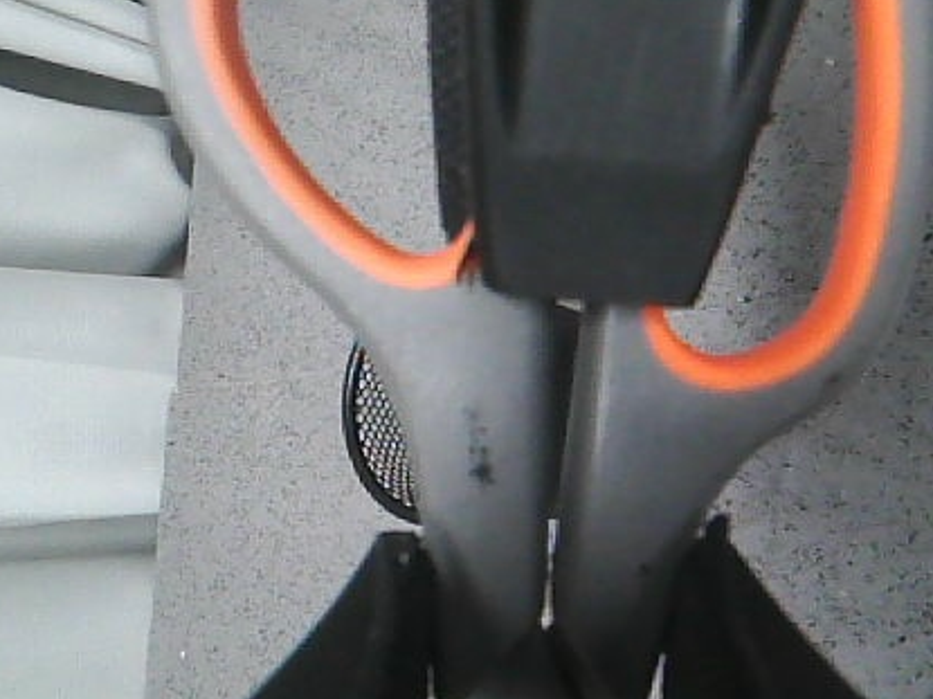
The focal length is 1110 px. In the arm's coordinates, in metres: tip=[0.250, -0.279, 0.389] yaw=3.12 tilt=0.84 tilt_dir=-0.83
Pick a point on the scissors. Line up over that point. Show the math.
Scissors: at (567, 475)
Going straight down, the gripper lands at: (553, 616)
Gap right in the picture ~ 0.012 m
Gap up in the picture ~ 0.013 m
Picture right, in the arm's axes = (cos(yaw), sin(yaw)) = (cos(3.12), sin(3.12)) = (-1.000, 0.022)
Picture up, in the arm's axes = (-sin(yaw), cos(yaw)) = (-0.022, -1.000)
Move = gap right * picture right + gap up * picture up = 0.012 * (-1.000, 0.022) + 0.013 * (-0.022, -1.000) = (-0.012, -0.013) m
Goal = tip + move = (0.250, -0.279) + (-0.012, -0.013) = (0.238, -0.292) m
Length of the move = sqrt((-0.012)**2 + (-0.013)**2) = 0.018 m
Lined up already (within 0.02 m)? 0.018 < 0.02, so yes
